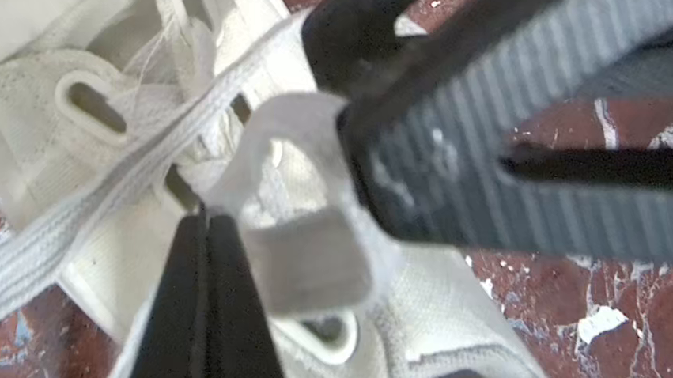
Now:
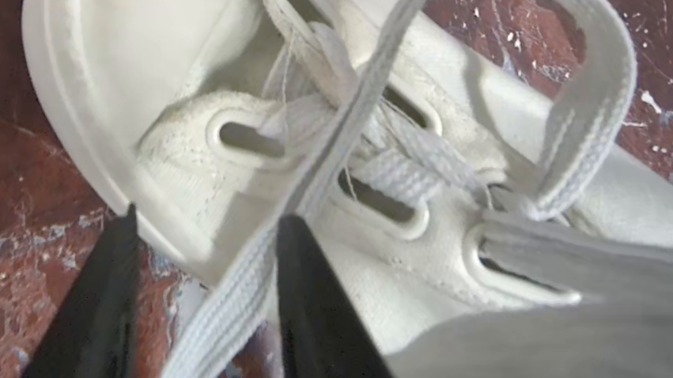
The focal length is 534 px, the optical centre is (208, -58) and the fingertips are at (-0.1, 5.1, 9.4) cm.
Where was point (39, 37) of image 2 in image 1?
out of view
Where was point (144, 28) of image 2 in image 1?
out of view
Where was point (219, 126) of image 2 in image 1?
[70, 83]
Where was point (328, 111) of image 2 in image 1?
[176, 104]
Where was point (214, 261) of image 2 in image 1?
[24, 209]
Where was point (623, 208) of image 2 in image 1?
[419, 291]
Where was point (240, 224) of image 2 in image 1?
[59, 184]
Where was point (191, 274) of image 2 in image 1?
[8, 220]
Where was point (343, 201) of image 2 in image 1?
[161, 194]
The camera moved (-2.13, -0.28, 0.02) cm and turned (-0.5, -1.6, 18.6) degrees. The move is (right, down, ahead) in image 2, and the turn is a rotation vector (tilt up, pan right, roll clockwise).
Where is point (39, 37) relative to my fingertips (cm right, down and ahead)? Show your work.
Same point in image 1: out of view, so can't triangulate
Depth ≈ 13.6 cm
Right of the camera = (x − centre x) × depth / focal length = (39 − 208) × 13.6 / 534 = -4.3 cm
Down from the camera = (y − centre y) × depth / focal length = (37 − (-58)) × 13.6 / 534 = 2.4 cm
Offset = (right, down, depth) − fingertips = (-4.3, 2.4, 13.6) − (-0.1, 5.1, 9.4) = (-4.2, -2.7, 4.2) cm
Between the fingers? no
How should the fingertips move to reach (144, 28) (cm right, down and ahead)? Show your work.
Same point in image 1: out of view, so can't triangulate
Depth ≈ 13.3 cm
Right of the camera = (x − centre x) × depth / focal length = (144 − 208) × 13.3 / 534 = -1.6 cm
Down from the camera = (y − centre y) × depth / focal length = (28 − (-58)) × 13.3 / 534 = 2.1 cm
Offset = (right, down, depth) − fingertips = (-1.6, 2.1, 13.3) − (-0.1, 5.1, 9.4) = (-1.5, -3.0, 3.9) cm
Between the fingers? no
